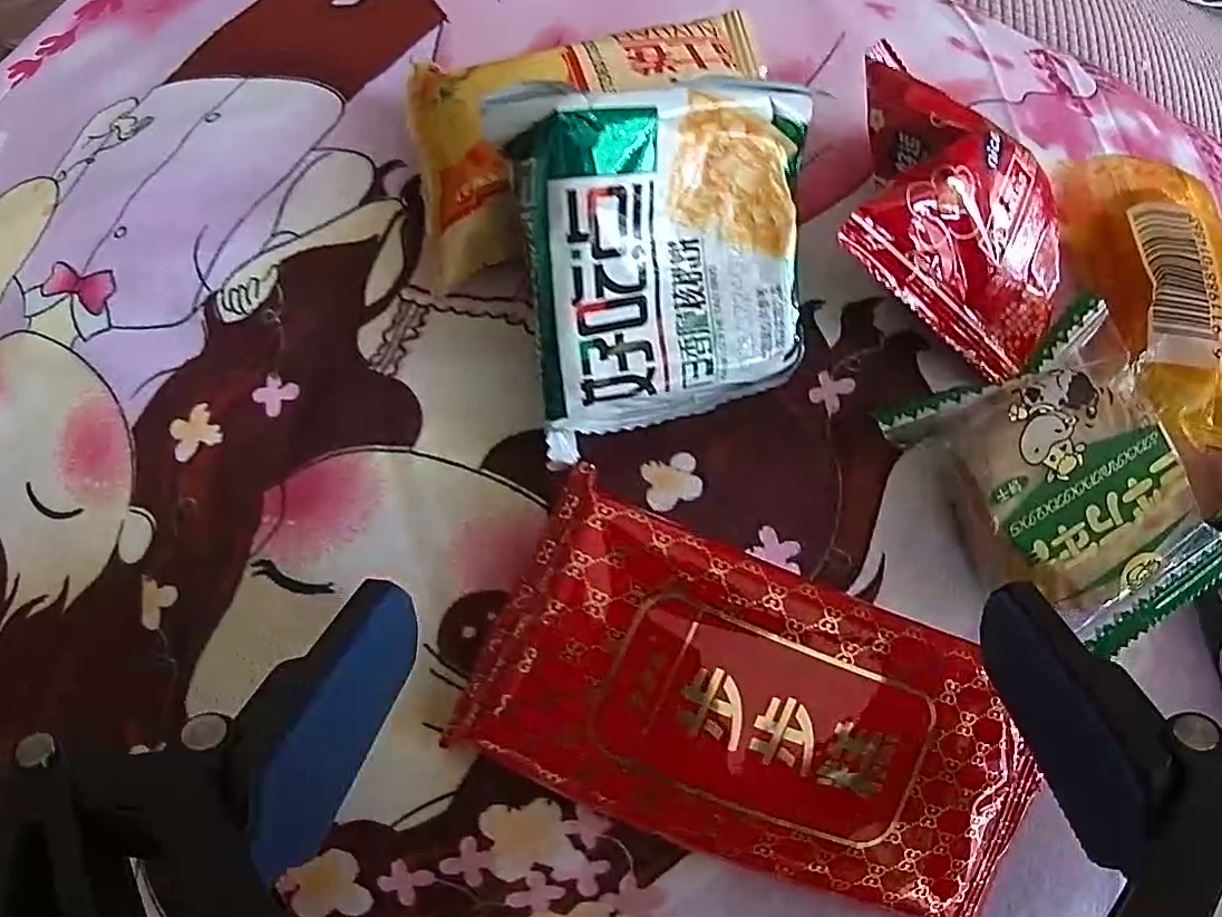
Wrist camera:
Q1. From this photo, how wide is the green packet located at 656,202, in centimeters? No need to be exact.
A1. 5 cm

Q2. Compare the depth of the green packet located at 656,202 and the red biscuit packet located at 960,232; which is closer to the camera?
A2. Going with the green packet.

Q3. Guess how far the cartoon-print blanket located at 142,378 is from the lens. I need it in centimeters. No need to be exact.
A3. It's about 12 cm away.

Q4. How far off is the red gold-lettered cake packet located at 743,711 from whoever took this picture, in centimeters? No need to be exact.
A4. It's roughly 11 cm from the lens.

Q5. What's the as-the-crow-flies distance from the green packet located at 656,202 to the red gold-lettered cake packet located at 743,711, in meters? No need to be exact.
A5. Estimated: 0.09 m.

